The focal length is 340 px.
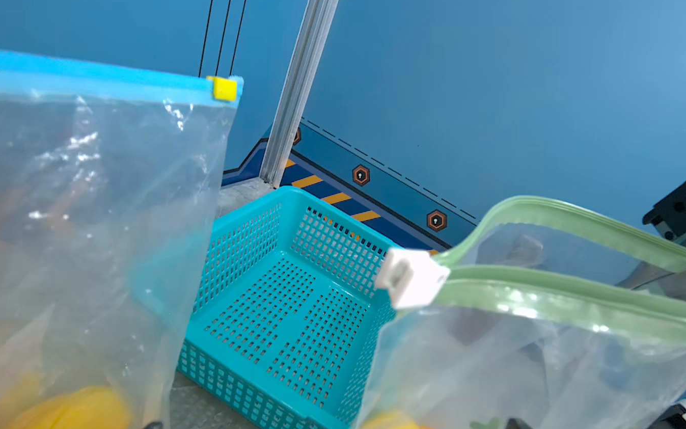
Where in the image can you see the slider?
[411,278]

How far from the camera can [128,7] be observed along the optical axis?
0.43m

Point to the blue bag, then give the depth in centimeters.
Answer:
(19,209), 10.3 centimeters

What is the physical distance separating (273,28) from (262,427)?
2.084 feet

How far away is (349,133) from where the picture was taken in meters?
0.80

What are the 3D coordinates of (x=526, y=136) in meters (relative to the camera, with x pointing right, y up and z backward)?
(0.342, 0.133, -0.658)

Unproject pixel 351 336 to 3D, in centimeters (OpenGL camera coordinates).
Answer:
(1.2, -17.1, -49.9)

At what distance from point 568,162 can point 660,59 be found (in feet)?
0.59

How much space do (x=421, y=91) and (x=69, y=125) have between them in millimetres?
683

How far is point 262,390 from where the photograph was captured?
10.07 inches

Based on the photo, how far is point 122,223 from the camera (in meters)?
0.14

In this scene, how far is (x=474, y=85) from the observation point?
0.68m

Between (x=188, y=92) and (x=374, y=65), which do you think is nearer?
(x=188, y=92)

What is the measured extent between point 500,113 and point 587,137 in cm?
15.1

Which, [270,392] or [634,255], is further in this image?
[270,392]

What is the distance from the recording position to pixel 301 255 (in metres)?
0.60

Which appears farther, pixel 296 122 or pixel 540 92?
pixel 296 122

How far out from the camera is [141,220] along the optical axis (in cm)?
15.3

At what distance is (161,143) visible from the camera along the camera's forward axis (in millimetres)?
151
